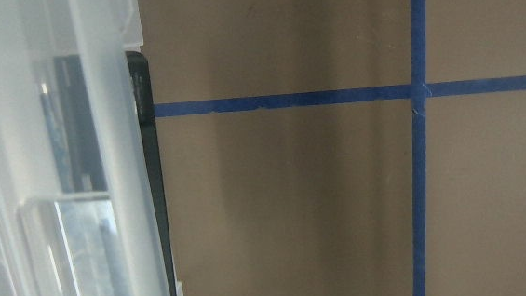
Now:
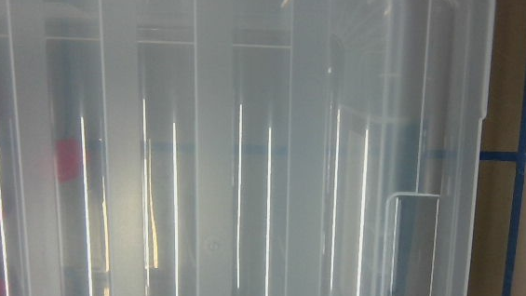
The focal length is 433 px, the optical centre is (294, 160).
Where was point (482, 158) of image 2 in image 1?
[359, 99]
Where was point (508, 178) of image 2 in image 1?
[402, 123]
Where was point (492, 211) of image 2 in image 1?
[384, 173]
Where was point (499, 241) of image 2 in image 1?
[400, 214]
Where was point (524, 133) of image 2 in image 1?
[418, 54]
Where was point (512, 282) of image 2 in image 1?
[425, 267]
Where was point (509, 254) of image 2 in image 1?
[417, 230]
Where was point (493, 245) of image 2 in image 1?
[392, 219]
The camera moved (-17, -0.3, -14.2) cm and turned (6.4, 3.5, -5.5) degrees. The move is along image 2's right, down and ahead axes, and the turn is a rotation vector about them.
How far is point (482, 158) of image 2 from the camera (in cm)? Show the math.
Match in image 1: (359, 99)
Lens distortion: small
With the camera's turn undone = (359, 99) rotated by (-6.4, -3.5, 5.5) degrees = (335, 153)
Shift in x = 335 - 482 = -147 px
Pixels from centre = 335 - 294 = 41 px
Depth = (focal length · move right - pixels from centre · move ahead) / shift = (433 · (-17) - 41 · (-14.2)) / (-147) = (-7361 - (-582.2)) / (-147) = -6778.8 / (-147) = 46.1 cm
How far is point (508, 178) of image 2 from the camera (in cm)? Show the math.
Match in image 1: (402, 123)
Lens distortion: small
With the camera's turn undone = (402, 123) rotated by (-6.4, -3.5, 5.5) degrees = (375, 181)
Shift in x = 375 - 508 = -133 px
Pixels from centre = 375 - 294 = 81 px
Depth = (focal length · move right - pixels from centre · move ahead) / shift = (433 · (-17) - 81 · (-14.2)) / (-133) = (-7361 - (-1150.2)) / (-133) = -6210.8 / (-133) = 46.7 cm
